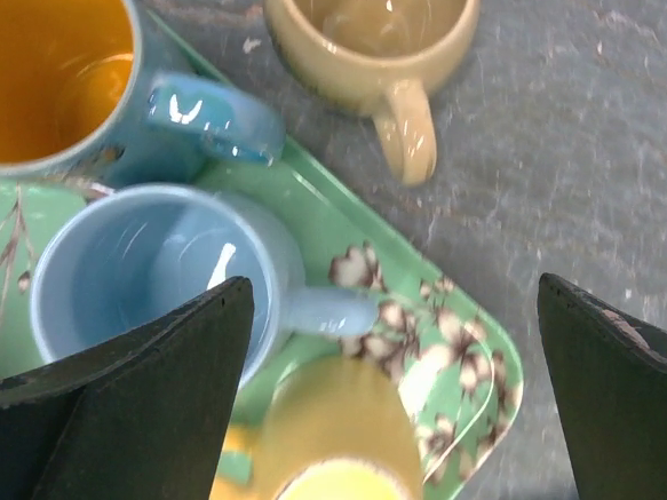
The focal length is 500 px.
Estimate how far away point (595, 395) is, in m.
0.105
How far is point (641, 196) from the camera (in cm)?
31.1
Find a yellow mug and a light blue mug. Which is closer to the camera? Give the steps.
Yellow mug: pixel (332, 449), depth ≈ 18.4 cm
Light blue mug: pixel (164, 237), depth ≈ 26.1 cm
Compare the depths: 18.4 < 26.1
Closer to the camera: yellow mug
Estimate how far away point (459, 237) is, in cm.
29.5
